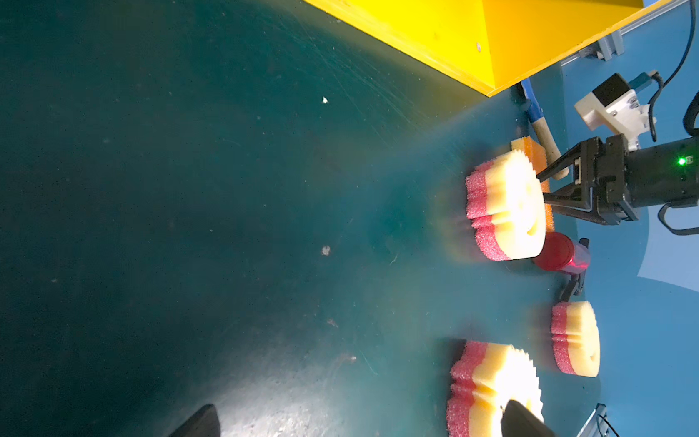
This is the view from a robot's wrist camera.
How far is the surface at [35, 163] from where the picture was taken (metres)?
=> 0.098 metres
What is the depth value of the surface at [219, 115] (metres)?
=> 0.138 metres
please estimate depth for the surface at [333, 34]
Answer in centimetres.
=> 19.7 centimetres
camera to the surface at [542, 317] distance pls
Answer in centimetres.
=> 36.5 centimetres
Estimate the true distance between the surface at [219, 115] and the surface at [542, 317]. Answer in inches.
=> 17.1 inches
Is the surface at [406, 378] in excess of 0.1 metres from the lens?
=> yep
